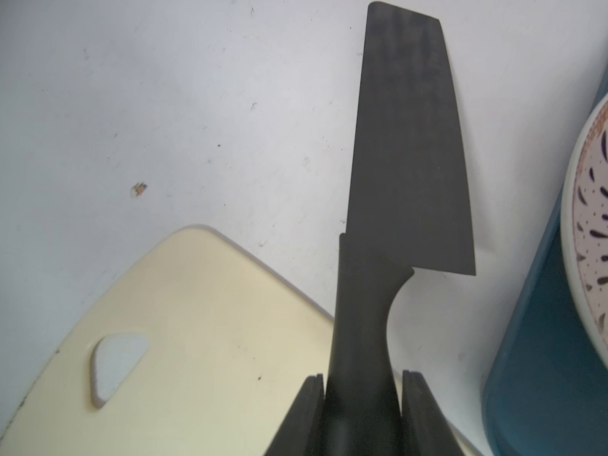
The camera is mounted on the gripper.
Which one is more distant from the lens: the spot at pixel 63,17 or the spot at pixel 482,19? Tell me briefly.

Looks like the spot at pixel 63,17.

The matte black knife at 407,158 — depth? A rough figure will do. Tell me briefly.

Close to 5 inches.

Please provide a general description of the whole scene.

A dark gripper holds a black knife by its handle above a white, slightly marked surface. A cream board with a cut-out lies at the lower left. At the right edge, a blue object and a pale, rounded item with dark perforations are partly visible.

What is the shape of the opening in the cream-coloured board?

The opening is roughly triangular with rounded corners.

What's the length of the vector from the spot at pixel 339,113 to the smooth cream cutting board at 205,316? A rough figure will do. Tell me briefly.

Looks like 6 inches.

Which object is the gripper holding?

The black knife

